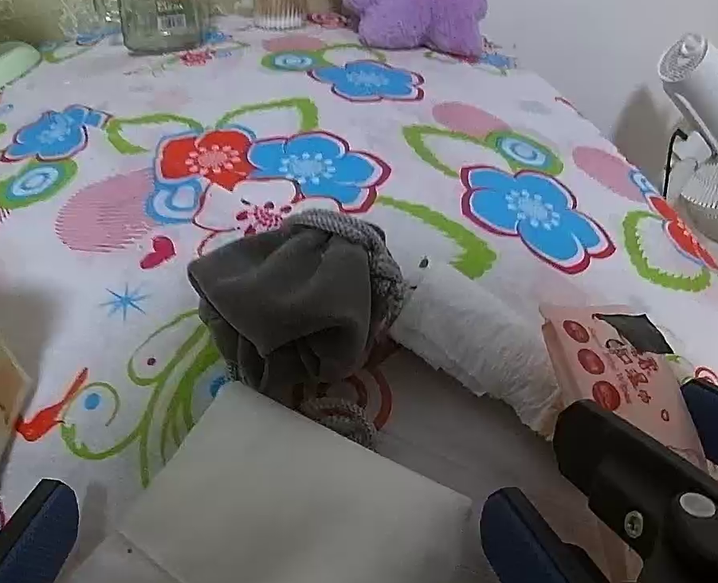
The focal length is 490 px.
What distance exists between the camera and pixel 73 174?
0.730 ft

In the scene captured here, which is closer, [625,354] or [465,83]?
[625,354]

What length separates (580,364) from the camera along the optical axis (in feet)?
0.38

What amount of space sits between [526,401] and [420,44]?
37.7 cm

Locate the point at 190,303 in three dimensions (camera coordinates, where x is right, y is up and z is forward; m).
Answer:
(-0.059, -0.004, 0.164)

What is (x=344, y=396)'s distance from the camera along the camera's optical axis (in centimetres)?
14.5

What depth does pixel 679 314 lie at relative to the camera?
7.64 inches

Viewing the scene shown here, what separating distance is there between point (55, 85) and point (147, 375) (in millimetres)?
330

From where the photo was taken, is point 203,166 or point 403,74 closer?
point 203,166

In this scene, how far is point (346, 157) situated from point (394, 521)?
19.2cm

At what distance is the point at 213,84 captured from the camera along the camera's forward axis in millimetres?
316

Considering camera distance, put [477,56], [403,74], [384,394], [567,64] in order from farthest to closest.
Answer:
[567,64] > [477,56] > [403,74] > [384,394]

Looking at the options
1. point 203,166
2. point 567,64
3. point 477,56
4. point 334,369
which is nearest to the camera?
point 334,369

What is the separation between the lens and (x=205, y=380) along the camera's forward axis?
5.62 inches

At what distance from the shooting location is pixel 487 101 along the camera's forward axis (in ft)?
1.10

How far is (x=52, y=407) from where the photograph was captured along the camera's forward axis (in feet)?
0.42

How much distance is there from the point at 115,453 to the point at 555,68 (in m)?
0.69

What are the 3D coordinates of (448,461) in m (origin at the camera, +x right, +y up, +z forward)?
(0.027, -0.048, 0.133)

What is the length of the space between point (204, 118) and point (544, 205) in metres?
0.20

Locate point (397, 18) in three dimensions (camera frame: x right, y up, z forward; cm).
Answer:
(4.2, 24.0, 38.4)

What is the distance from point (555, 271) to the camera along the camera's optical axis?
0.20 metres

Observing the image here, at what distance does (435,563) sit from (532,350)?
0.07 metres

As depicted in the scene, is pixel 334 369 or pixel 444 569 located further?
pixel 334 369
